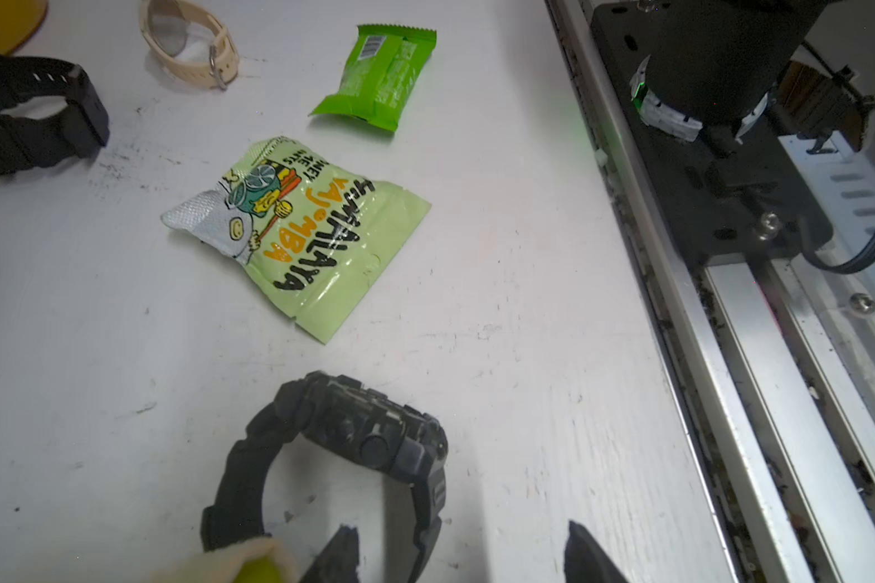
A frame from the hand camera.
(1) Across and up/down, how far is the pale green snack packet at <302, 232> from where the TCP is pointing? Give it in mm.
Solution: Move 79 millimeters to the left and 42 millimeters up to align with the pale green snack packet at <302, 232>.
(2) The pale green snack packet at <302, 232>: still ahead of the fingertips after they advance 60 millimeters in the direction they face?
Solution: Yep.
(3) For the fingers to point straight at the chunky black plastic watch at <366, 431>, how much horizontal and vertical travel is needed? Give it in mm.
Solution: 27 millimeters to the left and 13 millimeters up.
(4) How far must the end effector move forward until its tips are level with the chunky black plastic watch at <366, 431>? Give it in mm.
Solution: Looks like 23 millimeters.
